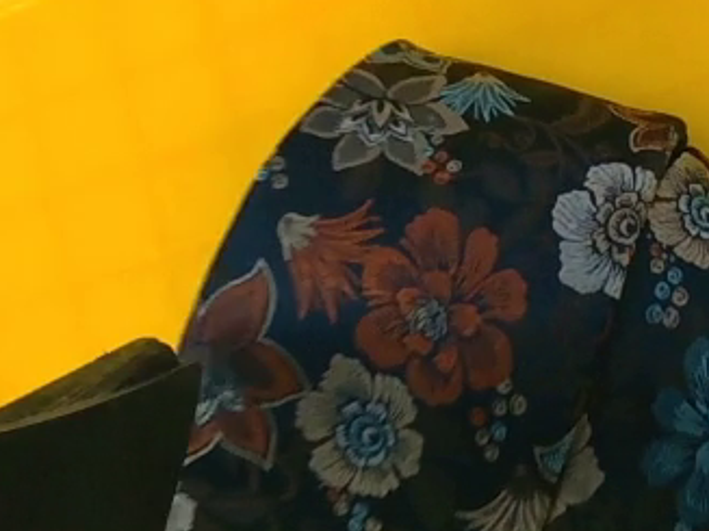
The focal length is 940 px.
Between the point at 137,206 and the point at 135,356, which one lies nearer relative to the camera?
the point at 135,356

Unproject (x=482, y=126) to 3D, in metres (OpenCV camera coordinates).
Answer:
(0.023, -0.025, 0.167)

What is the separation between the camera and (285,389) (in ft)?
0.55

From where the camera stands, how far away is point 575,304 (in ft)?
0.51

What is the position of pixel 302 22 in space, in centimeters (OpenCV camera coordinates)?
(-1.2, -6.2, 24.2)

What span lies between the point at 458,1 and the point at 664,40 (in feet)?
0.17

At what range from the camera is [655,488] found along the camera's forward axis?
0.517ft

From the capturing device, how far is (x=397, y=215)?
163mm

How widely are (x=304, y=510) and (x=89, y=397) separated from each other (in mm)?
64

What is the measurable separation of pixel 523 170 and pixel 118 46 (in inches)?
5.37

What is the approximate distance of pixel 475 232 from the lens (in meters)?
0.16

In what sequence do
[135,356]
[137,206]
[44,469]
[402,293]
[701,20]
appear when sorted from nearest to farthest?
[44,469]
[135,356]
[402,293]
[701,20]
[137,206]

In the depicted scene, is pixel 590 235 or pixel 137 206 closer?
pixel 590 235

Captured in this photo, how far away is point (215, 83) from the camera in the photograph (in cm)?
24.7

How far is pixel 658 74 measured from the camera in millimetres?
218

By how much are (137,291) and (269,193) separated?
0.09 m

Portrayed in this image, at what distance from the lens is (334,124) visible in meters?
0.17

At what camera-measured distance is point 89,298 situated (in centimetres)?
25.1

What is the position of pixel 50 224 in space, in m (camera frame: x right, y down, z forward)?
(-0.077, -0.011, 0.256)

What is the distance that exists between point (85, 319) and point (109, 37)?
2.91 inches

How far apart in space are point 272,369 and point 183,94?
10.8cm

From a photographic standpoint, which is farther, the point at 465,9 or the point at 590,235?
the point at 465,9

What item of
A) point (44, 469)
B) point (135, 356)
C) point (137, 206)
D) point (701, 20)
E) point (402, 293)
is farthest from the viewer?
point (137, 206)
